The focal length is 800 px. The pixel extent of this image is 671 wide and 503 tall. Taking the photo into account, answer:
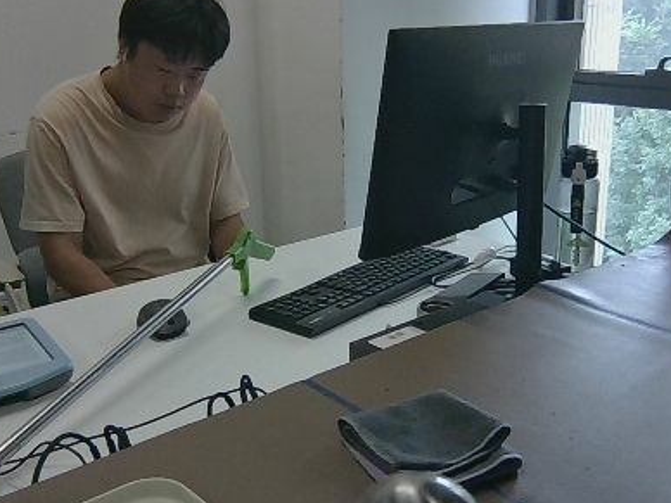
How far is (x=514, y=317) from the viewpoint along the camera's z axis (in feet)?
3.320

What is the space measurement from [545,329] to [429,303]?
0.858 ft

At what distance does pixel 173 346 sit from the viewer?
1.189 meters

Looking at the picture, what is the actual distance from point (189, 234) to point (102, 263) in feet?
0.612

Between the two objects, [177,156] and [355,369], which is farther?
[177,156]

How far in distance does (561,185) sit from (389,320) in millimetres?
406

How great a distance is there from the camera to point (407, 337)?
1.040 m

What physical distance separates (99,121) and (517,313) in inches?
35.91

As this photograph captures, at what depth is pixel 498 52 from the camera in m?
1.204

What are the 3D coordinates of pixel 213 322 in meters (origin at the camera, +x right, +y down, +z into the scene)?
(-0.192, 0.112, 1.276)

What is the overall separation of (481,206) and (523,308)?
298 millimetres

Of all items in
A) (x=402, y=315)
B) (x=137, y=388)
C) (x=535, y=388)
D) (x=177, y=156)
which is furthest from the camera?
(x=177, y=156)

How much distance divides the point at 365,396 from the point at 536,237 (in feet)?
1.763

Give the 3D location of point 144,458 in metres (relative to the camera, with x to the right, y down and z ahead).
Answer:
(-0.169, 0.184, 0.718)

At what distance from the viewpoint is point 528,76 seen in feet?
4.228

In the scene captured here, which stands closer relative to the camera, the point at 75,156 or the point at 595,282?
the point at 595,282

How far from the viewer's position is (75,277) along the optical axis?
4.985ft

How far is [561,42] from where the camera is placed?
1353 millimetres

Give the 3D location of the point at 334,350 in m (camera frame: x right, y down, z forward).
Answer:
(-0.001, 0.143, 1.165)

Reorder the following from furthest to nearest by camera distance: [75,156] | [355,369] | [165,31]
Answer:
[75,156] > [165,31] > [355,369]

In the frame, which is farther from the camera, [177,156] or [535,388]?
[177,156]

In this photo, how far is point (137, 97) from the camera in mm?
1521

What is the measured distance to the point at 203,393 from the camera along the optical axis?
3.442ft
